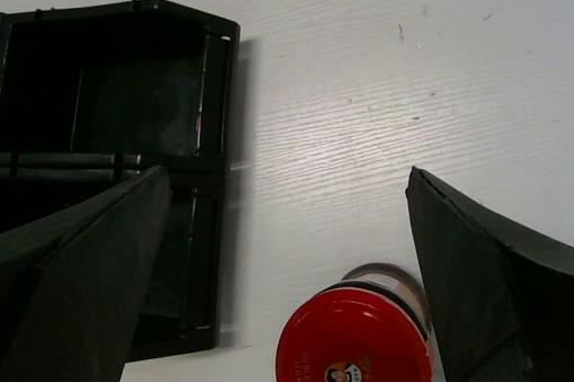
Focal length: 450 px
Question: Is the red-lidded jar located at x=357, y=338 at a distance of less than 42 millimetres from the tips of the gripper fingers?
Answer: Nope

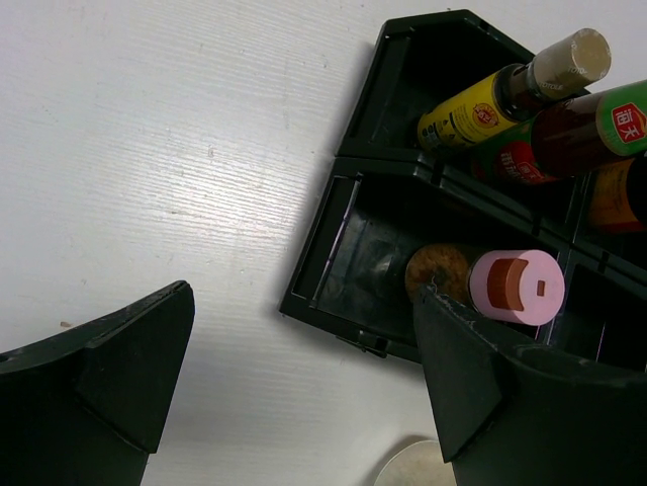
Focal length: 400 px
Question: Is the cap located at x=518, y=286 at a distance of less than 63 millimetres from the tips of the gripper fingers?
Answer: Nope

